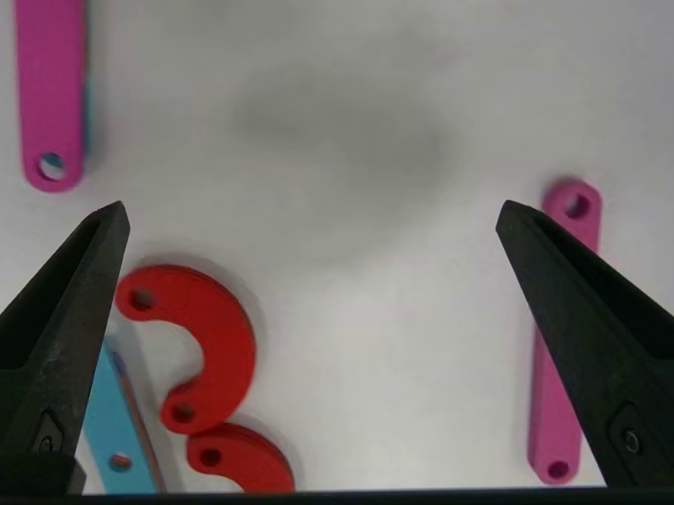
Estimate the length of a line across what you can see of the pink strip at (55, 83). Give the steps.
True size ≈ 2.0 cm
Opposite edges: (18, 83), (82, 83)
Size in pixels = 82 - 18 = 64 px
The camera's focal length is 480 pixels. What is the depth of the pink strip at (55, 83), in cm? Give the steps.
Depth = focal length * true size / size in pixels = 480 * 2.0 / 64 = 15.0 cm
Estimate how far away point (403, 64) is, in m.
0.16
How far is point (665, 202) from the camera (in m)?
0.17
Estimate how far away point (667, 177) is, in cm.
17.2
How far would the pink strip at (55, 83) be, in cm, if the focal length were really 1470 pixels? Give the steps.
Depth = focal length * true size / size in pixels = 1470 * 2.0 / 64 = 45.9 cm
